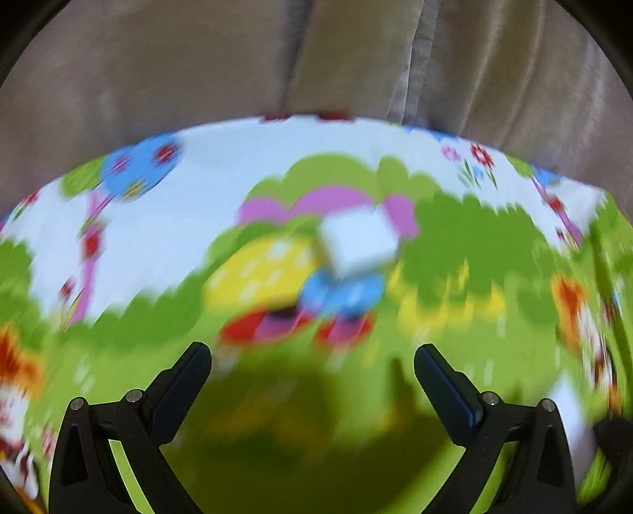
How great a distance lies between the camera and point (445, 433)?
3.91 inches

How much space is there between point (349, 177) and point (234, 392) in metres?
0.18

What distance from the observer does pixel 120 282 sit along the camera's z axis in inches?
5.96

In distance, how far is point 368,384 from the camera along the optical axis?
0.397ft

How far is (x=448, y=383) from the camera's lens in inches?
3.05

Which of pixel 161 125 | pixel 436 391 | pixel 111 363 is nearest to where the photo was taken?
pixel 436 391

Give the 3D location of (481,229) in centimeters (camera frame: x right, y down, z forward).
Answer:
(16.4, -4.2, 19.3)

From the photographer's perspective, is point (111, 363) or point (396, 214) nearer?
point (111, 363)

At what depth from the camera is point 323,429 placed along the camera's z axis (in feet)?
0.35

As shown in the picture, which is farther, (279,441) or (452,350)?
(452,350)

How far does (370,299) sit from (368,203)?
3.23 inches

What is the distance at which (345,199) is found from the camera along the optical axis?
19.0 cm

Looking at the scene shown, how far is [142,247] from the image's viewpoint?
164 mm

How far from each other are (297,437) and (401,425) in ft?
0.18

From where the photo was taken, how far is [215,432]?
3.95 inches

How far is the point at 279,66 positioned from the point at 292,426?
26.1 centimetres

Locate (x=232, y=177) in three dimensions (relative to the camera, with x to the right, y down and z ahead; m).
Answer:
(-0.067, -0.081, 0.188)

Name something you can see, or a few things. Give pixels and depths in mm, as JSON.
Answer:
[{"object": "small white box", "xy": [356, 241], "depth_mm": 137}]
